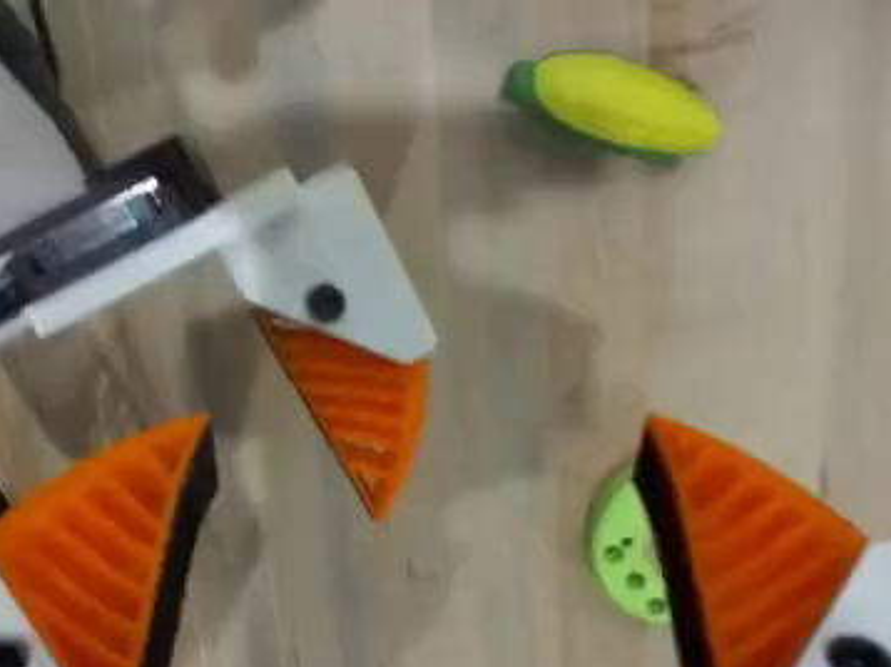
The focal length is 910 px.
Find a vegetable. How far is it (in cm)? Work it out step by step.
Pixel: (606, 108)
Endpoints: (519, 61), (712, 141)
Apparent span = √((712 − 519)² + (141 − 61)²) = 209 px
True span ≈ 8.8 cm
Distance from the camera = focal length × true span ÷ apparent span = 910 × 8.8 ÷ 209 = 38.3 cm
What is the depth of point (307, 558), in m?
0.45
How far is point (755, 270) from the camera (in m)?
0.42
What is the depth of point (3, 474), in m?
0.43
